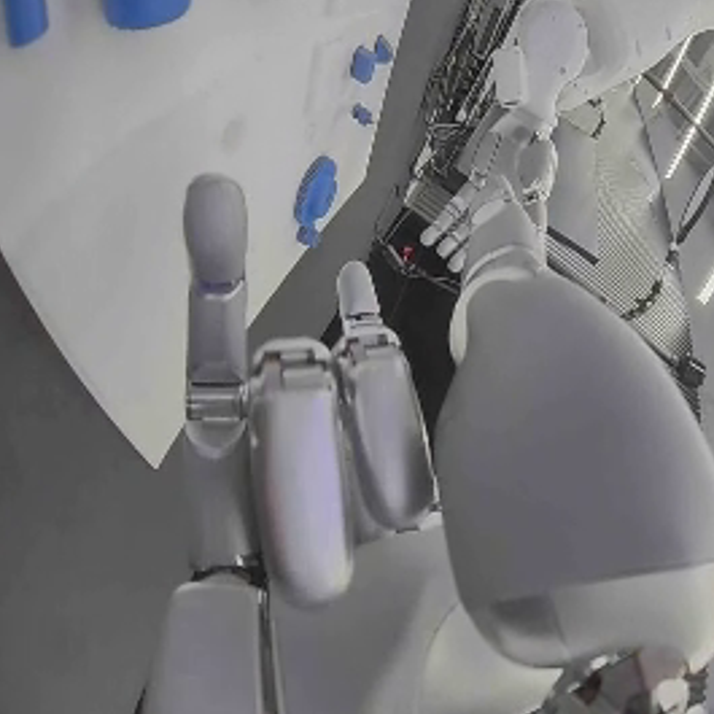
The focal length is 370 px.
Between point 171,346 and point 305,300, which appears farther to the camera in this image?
point 305,300

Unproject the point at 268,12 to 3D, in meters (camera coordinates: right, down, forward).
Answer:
(-0.060, -0.150, 0.168)

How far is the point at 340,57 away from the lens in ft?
0.862

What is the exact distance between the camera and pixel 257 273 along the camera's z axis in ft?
1.117

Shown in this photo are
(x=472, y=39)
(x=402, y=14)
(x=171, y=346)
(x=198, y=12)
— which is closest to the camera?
(x=198, y=12)

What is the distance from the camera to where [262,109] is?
220mm

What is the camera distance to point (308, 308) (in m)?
0.590

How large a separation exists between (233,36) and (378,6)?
171 millimetres

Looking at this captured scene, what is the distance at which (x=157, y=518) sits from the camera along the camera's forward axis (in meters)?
0.341

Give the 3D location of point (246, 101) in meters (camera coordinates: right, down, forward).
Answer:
(-0.074, -0.121, 0.201)

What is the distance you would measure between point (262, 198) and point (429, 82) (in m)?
0.488

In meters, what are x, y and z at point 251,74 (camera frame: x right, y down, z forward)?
(-0.070, -0.130, 0.191)

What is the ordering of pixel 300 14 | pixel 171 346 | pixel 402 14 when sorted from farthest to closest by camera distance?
pixel 402 14 → pixel 171 346 → pixel 300 14

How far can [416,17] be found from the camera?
363 mm

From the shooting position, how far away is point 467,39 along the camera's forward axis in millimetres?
586

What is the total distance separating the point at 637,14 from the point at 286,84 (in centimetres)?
41.2

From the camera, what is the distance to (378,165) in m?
0.576

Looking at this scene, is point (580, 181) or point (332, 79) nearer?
point (332, 79)

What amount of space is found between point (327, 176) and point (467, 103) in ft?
2.084

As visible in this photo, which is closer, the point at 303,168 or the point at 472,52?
the point at 303,168

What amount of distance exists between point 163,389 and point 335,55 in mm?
246

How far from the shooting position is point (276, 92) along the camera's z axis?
222 mm

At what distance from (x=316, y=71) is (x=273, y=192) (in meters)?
0.087
